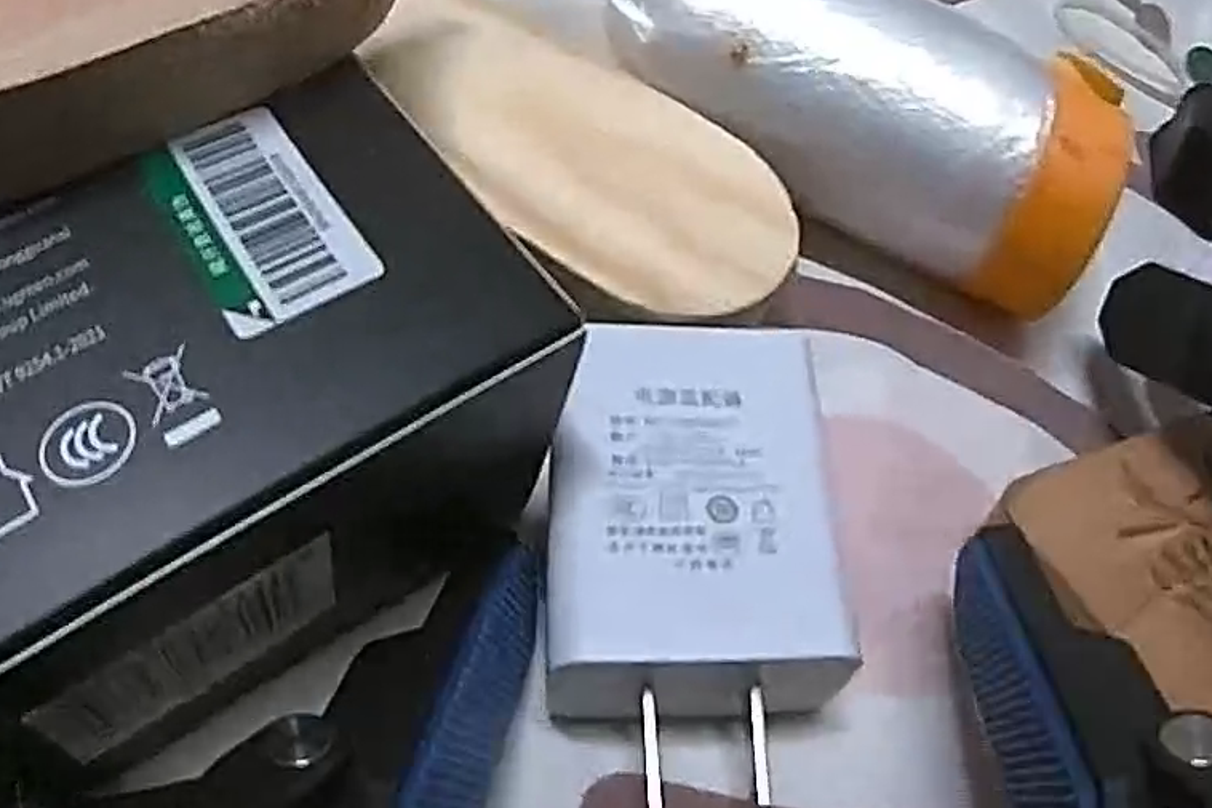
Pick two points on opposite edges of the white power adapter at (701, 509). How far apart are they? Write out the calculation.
Physical size ≈ 4.8 cm
Edges: (701, 328), (701, 719)
Size in pixels = 719 − 328 = 391 px
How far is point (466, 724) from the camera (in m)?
0.086
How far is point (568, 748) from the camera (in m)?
0.106
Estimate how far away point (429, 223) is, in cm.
9.5
